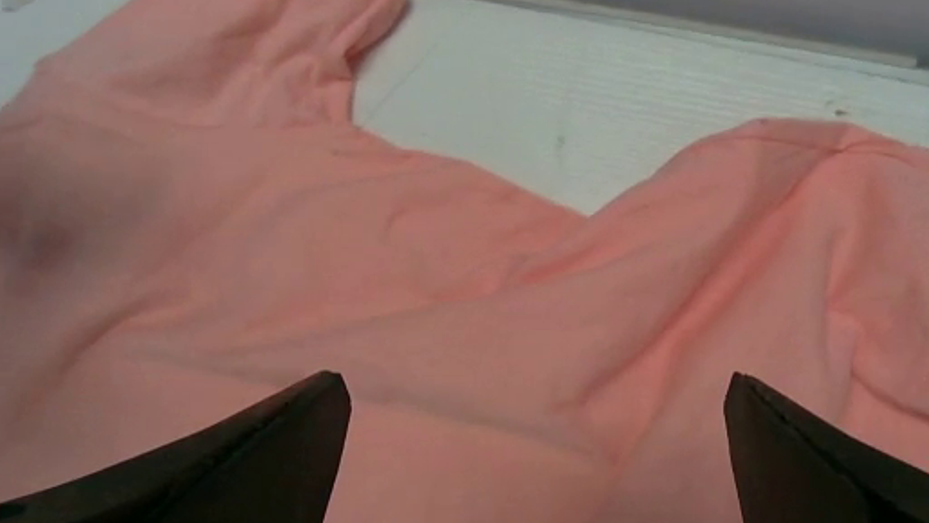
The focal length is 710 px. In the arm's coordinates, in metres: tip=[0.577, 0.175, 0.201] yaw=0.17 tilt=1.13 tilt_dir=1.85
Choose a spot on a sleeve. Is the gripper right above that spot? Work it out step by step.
Sleeve: pixel (926, 284)
Going straight down, the gripper lands at: (635, 437)
Offset right in the picture ≈ 0.129 m
Offset up in the picture ≈ 0.065 m
Picture right, in the arm's axes = (cos(yaw), sin(yaw)) = (cos(0.17), sin(0.17)) = (0.986, 0.169)
Picture up, in the arm's axes = (-sin(yaw), cos(yaw)) = (-0.169, 0.986)
Move = offset right × picture right + offset up × picture up = 0.129 × (0.986, 0.169) + 0.065 × (-0.169, 0.986) = (0.116, 0.086) m
New position = tip + move = (0.577, 0.175) + (0.116, 0.086) = (0.693, 0.261) m
Distance to move = √(0.116² + 0.086²) = 0.144 m
Lined up (within 0.02 m)? 0.144 ≥ 0.02, so no
